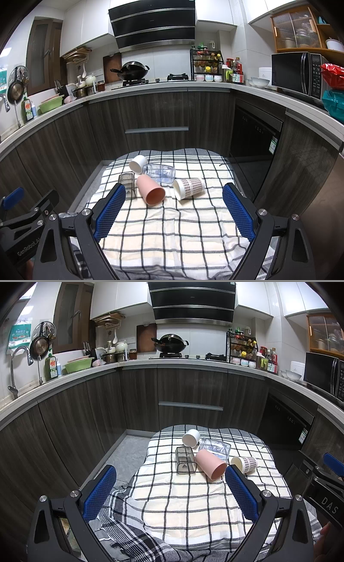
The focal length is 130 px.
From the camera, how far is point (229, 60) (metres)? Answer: 1.112 metres.
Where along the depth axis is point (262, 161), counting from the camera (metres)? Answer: 0.639 metres.
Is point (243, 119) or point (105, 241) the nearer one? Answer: Point (105, 241).
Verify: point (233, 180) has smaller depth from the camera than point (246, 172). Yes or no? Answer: Yes.
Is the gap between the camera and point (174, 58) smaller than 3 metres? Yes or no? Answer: Yes.
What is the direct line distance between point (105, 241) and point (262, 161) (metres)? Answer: 0.821 metres.
